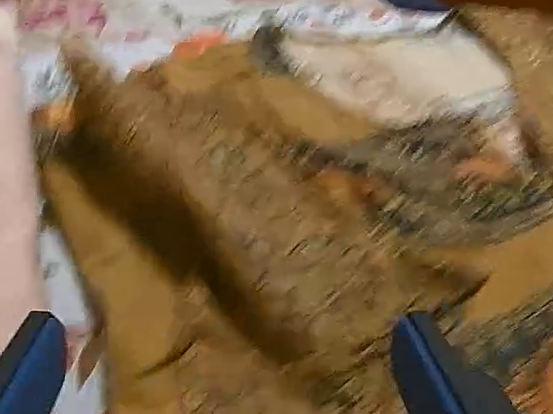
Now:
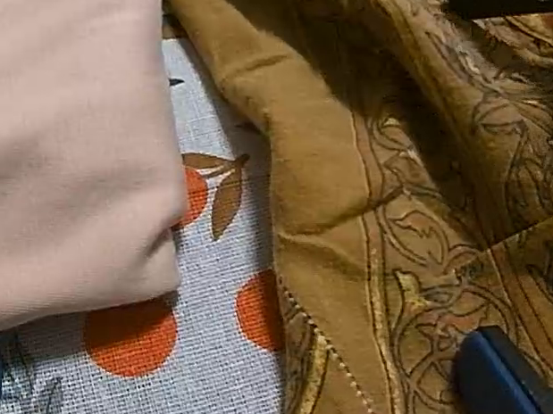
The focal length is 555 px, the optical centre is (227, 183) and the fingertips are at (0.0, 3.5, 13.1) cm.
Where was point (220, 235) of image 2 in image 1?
[84, 383]
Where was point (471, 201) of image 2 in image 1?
[254, 345]
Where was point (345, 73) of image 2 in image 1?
[171, 252]
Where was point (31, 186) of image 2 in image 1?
out of view
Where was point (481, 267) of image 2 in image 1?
[260, 393]
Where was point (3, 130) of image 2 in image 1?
out of view
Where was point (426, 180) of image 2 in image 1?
[222, 333]
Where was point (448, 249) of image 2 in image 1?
[236, 382]
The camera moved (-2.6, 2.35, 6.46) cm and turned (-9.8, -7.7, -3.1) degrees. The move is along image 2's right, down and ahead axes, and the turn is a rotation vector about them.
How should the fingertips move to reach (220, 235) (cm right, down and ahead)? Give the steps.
In image 1: (84, 383)
Lens distortion: too large to triangulate
Depth by eye ≈ 13.0 cm
Right of the camera = (x − centre x) × depth ÷ focal length = (220 − 227) × 13.0 ÷ 555 = -0.2 cm
Down from the camera = (y − centre y) × depth ÷ focal length = (235 − 183) × 13.0 ÷ 555 = 1.2 cm
From the fingertips = (right, down, depth) − fingertips = (-0.2, 1.2, 13.0) − (0.0, 3.5, 13.1) = (-0.2, -2.3, -0.1) cm
Between the fingers? no
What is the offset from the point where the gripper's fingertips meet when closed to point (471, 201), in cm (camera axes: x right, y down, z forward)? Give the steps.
In image 1: (254, 345)
Lens distortion: too large to triangulate
Depth by eye ≈ 12.5 cm
Right of the camera ≈ 5.9 cm
Down from the camera ≈ 0.4 cm
From the fingertips = (right, down, depth) − fingertips = (5.9, 0.4, 12.5) − (0.0, 3.5, 13.1) = (5.9, -3.1, -0.6) cm
Between the fingers? no
